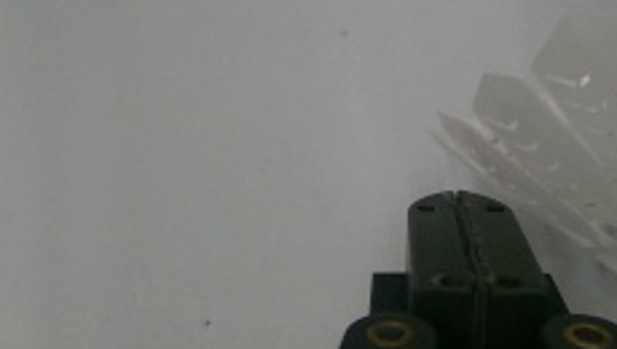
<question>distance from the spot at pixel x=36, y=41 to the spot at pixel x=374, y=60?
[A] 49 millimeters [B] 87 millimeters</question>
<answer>B</answer>
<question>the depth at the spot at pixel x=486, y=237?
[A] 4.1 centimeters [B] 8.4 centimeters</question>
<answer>B</answer>
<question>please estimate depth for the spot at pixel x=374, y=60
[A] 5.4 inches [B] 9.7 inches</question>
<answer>A</answer>
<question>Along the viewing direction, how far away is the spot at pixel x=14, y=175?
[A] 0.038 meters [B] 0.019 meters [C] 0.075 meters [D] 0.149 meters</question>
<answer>D</answer>
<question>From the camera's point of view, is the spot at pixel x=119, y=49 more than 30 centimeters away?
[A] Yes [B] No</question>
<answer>B</answer>
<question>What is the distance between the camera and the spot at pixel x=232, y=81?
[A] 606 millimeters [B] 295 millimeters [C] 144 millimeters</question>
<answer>C</answer>
